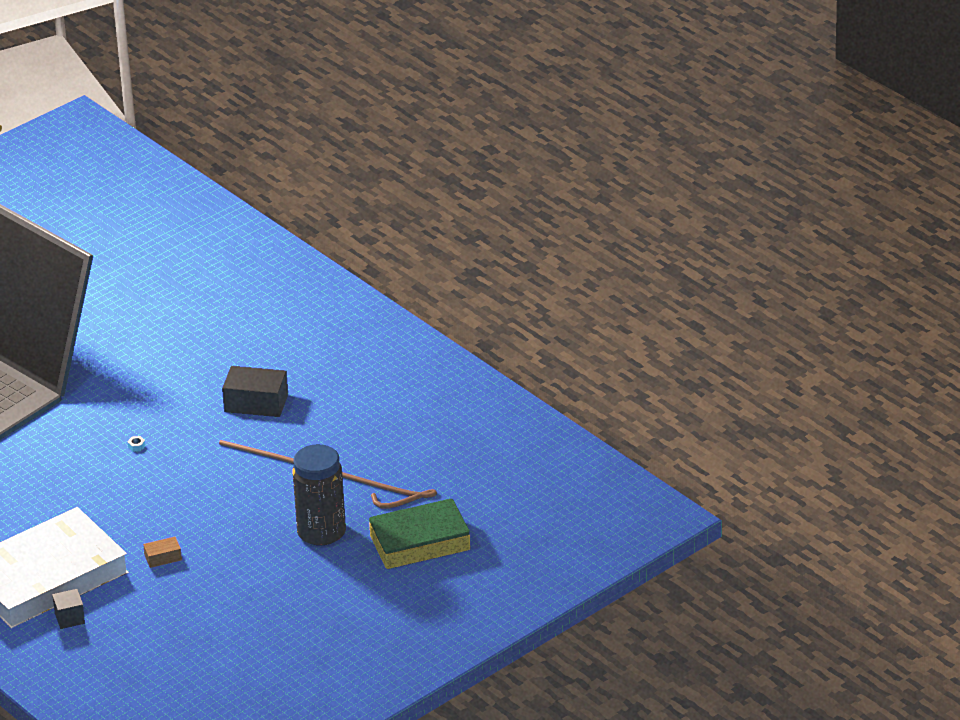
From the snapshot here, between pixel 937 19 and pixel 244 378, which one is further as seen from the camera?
pixel 937 19

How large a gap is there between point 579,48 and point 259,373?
1976mm

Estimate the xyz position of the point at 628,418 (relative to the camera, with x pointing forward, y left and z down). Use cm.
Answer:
(631.2, -23.0, 9.1)

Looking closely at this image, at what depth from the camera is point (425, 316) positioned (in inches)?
257.57

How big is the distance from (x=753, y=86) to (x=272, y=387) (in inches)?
77.35

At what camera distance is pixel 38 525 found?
16.745 ft

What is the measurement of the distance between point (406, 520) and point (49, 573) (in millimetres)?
448

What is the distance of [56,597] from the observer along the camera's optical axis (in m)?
4.99

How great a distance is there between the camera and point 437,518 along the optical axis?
509.0 centimetres

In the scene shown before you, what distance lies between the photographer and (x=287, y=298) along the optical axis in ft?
18.13

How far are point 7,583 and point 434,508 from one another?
53.9 cm

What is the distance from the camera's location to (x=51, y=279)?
5.33 m

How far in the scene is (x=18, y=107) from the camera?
6.19 m

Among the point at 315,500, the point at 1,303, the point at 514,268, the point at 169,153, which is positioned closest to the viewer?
the point at 315,500

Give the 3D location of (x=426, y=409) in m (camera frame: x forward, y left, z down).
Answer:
(5.320, 0.070, 0.065)

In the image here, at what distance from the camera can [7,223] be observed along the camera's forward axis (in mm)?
5372

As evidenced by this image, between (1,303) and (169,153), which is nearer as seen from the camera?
(1,303)
